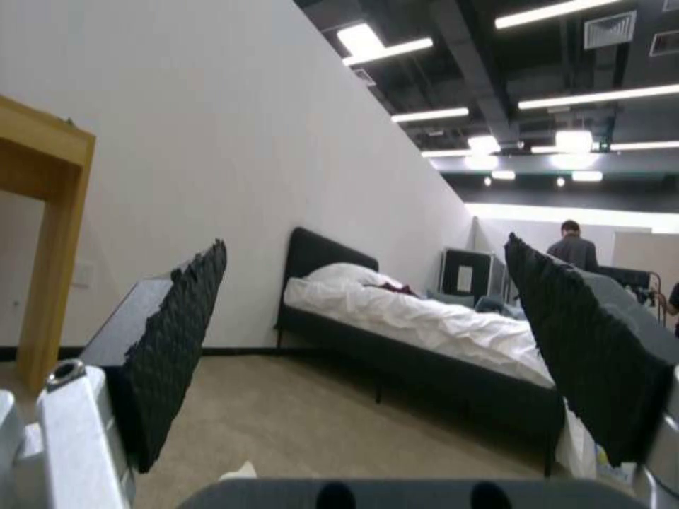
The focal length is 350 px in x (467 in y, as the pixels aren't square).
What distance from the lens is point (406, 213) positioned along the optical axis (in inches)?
181.96

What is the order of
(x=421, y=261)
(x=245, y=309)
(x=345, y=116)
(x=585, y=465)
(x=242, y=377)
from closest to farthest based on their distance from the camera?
1. (x=585, y=465)
2. (x=242, y=377)
3. (x=245, y=309)
4. (x=345, y=116)
5. (x=421, y=261)

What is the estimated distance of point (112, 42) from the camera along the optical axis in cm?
178.5

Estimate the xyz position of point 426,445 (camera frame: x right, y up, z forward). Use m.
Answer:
(0.439, -0.736, 1.757)

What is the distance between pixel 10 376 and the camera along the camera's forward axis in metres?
1.427

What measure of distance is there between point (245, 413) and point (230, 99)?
5.230 feet

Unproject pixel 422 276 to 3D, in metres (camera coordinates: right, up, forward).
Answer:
(1.239, -0.253, 5.192)

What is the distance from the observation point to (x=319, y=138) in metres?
3.137

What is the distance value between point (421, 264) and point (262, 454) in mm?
4135

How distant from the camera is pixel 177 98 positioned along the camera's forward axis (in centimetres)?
208.6

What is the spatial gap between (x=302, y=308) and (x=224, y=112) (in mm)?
1236

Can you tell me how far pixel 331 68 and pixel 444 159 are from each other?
5.516m

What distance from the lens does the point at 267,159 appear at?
2683mm

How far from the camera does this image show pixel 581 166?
6.827 m

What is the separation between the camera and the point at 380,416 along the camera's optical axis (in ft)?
6.649

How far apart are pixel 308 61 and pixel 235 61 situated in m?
0.769

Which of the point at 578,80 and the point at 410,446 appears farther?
the point at 578,80

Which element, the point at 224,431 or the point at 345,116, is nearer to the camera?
the point at 224,431

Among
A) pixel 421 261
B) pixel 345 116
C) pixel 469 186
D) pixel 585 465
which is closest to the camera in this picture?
pixel 585 465

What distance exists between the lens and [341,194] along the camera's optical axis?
11.321 ft

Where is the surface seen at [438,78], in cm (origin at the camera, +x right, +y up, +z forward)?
(191.9, 259.6, 674.4)

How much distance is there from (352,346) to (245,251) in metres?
0.953

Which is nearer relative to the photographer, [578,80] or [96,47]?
[96,47]
